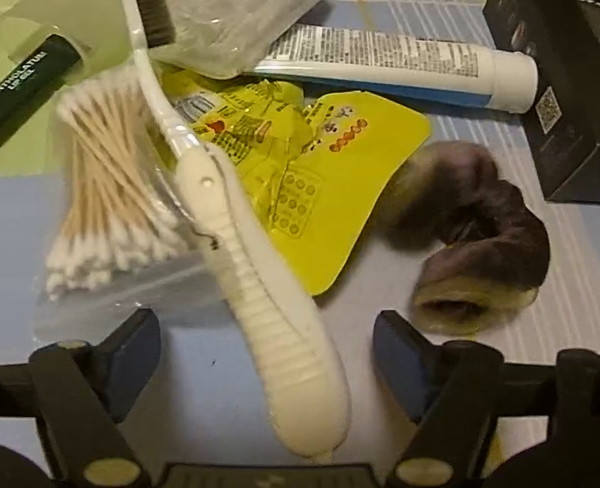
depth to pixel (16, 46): 20.9 centimetres.
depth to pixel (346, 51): 21.7 centimetres.
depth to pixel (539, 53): 21.5 centimetres.
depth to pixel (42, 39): 21.0 centimetres.
